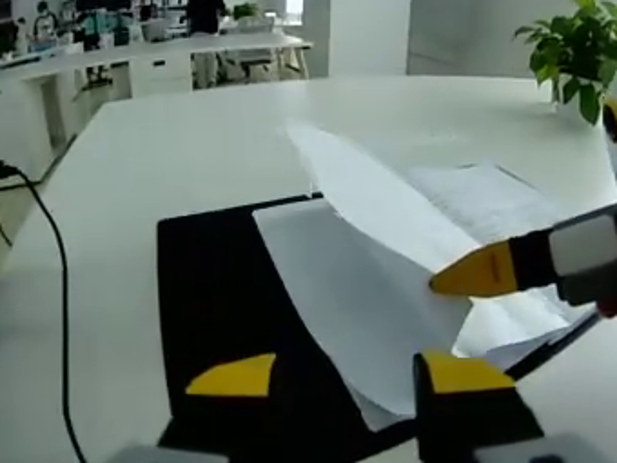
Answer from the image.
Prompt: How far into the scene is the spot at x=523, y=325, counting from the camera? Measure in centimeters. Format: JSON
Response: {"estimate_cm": 25.7}

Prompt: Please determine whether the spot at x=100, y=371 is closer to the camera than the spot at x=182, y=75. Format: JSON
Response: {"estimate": true}

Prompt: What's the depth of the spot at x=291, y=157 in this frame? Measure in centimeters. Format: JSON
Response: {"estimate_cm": 58.2}

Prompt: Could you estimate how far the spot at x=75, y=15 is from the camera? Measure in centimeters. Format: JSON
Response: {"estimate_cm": 417.5}

